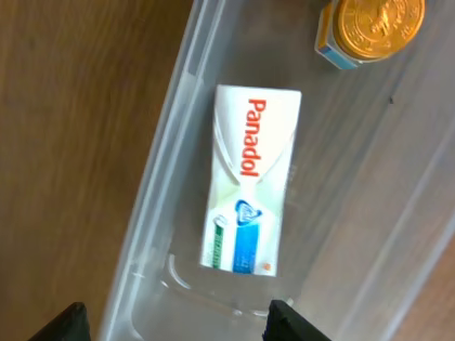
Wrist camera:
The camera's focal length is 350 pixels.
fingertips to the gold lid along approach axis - 119 millimeters.
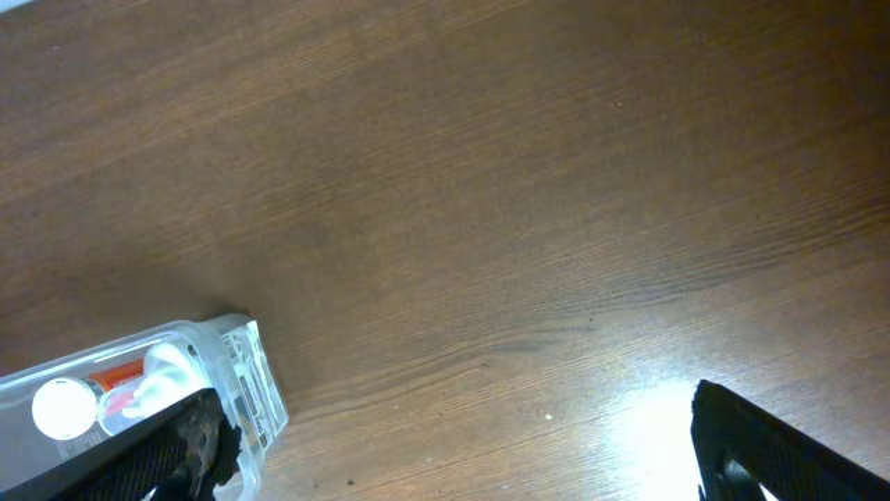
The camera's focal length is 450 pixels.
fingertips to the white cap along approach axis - 117 millimeters.
